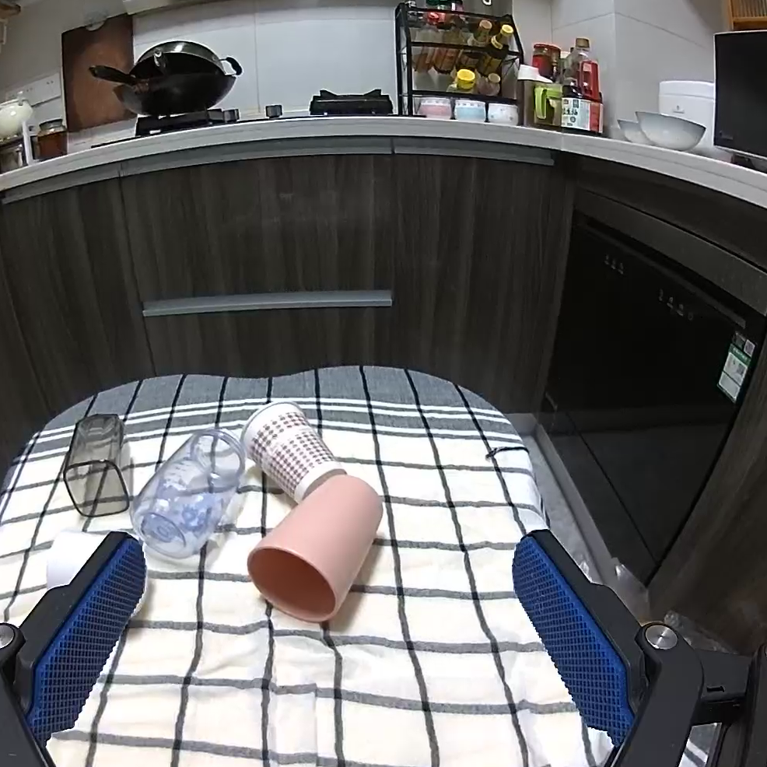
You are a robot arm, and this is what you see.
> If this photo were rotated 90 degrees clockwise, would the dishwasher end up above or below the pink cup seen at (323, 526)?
below
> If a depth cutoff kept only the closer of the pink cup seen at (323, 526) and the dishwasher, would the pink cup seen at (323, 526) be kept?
yes
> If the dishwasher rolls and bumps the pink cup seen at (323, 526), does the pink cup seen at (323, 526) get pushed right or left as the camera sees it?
left
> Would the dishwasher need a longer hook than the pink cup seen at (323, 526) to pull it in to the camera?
yes
